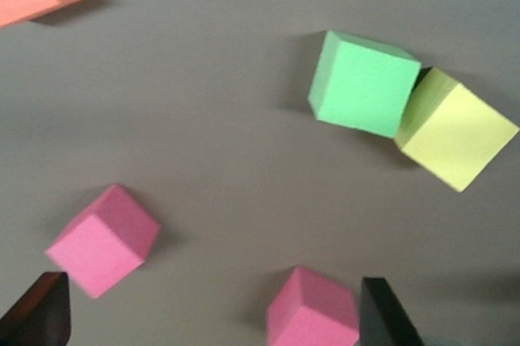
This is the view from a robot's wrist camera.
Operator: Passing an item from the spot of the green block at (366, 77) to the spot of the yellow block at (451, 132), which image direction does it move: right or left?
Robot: Right.
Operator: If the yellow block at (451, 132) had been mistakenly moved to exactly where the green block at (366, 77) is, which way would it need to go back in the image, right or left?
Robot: Right.
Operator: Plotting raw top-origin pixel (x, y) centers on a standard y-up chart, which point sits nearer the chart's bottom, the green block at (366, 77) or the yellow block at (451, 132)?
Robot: The green block.
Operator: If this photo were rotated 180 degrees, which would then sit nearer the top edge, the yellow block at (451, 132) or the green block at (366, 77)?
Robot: The yellow block.
